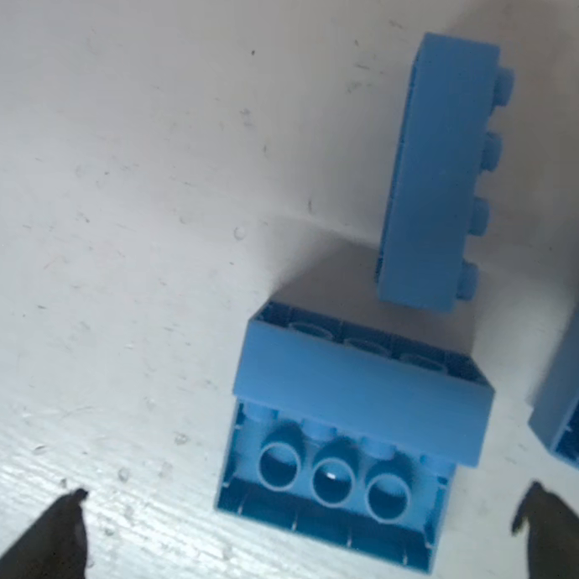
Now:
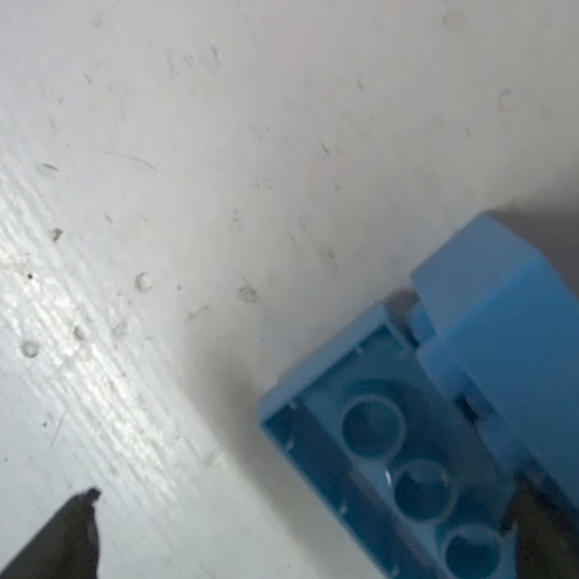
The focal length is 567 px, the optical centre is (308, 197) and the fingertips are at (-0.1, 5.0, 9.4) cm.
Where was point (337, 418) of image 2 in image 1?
[257, 471]
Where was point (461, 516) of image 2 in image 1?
[371, 477]
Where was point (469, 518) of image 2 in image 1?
[375, 473]
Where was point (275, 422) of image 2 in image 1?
[225, 500]
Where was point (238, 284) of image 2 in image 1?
[173, 437]
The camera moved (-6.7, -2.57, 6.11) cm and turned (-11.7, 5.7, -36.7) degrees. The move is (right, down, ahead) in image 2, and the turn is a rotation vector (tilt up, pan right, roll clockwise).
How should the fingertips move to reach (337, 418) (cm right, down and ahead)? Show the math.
In image 1: (257, 471)
Lens distortion: small
Corrected for the turn = (257, 471) rotated by (11.7, -5.7, 36.7) degrees = (94, 255)
Parallax in x = 94 − 337 = -243 px
Pixels from centre = 94 − 308 = -214 px
Depth = (focal length × move right − pixels from centre × move ahead) ÷ parallax = (567 × (-6.7) − (-214) × 6.11) ÷ (-243) = (-3798.9 − (-1307.54)) ÷ (-243) = -2491.36 ÷ (-243) = 10.3 cm
Right of the camera ≈ 0.5 cm
Down from the camera ≈ 3.7 cm
Offset = (right, down, depth) − fingertips = (0.5, 3.7, 10.3) − (-0.1, 5.0, 9.4) = (0.6, -1.3, 0.9) cm
Between the fingers? maybe
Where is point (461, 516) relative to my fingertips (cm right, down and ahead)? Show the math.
In image 1: (371, 477)
Lens distortion: small
Corrected for the turn = (371, 477) rotated by (11.7, -5.7, 36.7) degrees = (182, 320)
Parallax in x = 182 − 461 = -279 px
Pixels from centre = 182 − 308 = -126 px
Depth = (focal length × move right − pixels from centre × move ahead) ÷ parallax = (567 × (-6.7) − (-126) × 6.11) ÷ (-279) = (-3798.9 − (-769.86)) ÷ (-279) = -3029.04 ÷ (-279) = 10.9 cm
Right of the camera ≈ 3.0 cm
Down from the camera ≈ 5.7 cm
Offset = (right, down, depth) − fingertips = (3.0, 5.7, 10.9) − (-0.1, 5.0, 9.4) = (3.1, 0.7, 1.5) cm
Between the fingers? maybe
